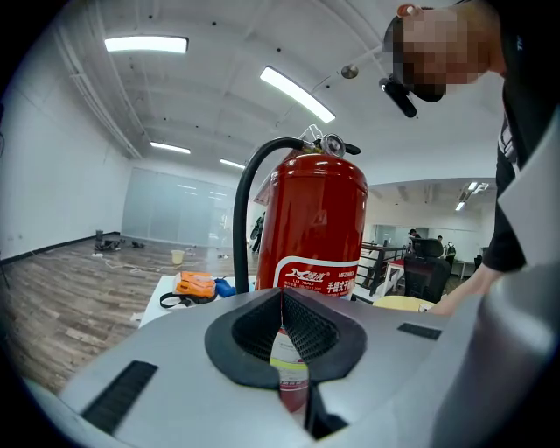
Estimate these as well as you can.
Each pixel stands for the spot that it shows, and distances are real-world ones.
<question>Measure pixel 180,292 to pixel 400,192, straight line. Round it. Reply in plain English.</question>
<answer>The distance of pixel 180,292 from pixel 400,192 is about 18 feet.</answer>
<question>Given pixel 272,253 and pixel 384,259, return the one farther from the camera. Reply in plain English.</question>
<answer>Between pixel 272,253 and pixel 384,259, the object deeper in the scene is pixel 384,259.</answer>
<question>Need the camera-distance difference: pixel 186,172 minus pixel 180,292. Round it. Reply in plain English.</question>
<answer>From the camera, pixel 186,172 is more distant than pixel 180,292 by 12 feet.</answer>
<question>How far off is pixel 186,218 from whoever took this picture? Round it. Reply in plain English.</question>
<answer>Seen from the camera, pixel 186,218 lies at a depth of 13 feet.</answer>
